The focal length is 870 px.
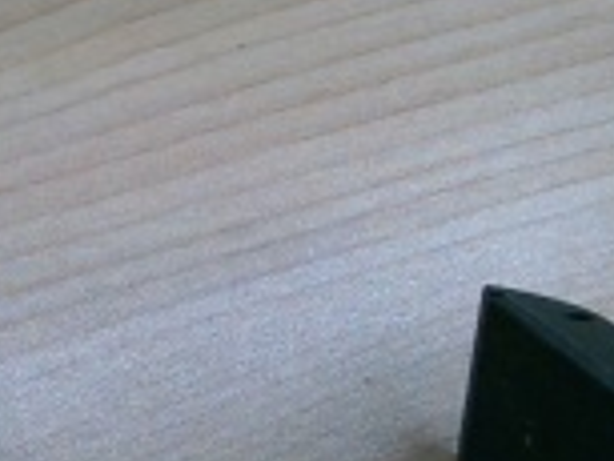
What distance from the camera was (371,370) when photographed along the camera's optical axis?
12.0cm

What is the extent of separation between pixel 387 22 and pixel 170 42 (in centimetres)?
3.7

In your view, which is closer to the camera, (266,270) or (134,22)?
(266,270)

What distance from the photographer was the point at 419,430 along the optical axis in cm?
11.6

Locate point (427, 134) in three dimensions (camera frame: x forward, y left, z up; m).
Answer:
(0.145, -0.018, 0.015)

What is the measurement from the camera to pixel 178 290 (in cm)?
12.1

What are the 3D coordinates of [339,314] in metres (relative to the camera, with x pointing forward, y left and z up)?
(0.124, -0.004, -0.012)

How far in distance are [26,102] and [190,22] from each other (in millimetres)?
32

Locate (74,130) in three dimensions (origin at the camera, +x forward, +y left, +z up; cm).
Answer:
(13.2, 3.6, 1.6)

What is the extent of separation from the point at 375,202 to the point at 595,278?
33 mm

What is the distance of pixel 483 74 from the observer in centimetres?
15.5

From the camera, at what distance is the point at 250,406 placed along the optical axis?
0.372 ft

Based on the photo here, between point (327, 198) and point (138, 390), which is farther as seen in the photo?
point (327, 198)

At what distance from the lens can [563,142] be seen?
15.0cm

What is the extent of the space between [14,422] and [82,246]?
0.092 feet

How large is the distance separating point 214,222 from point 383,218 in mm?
25

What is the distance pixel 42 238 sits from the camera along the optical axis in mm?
121

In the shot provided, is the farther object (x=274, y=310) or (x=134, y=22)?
(x=134, y=22)

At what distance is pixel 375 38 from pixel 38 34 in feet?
0.185

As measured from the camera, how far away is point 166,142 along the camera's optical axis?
0.134m

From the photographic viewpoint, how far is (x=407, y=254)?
0.132m
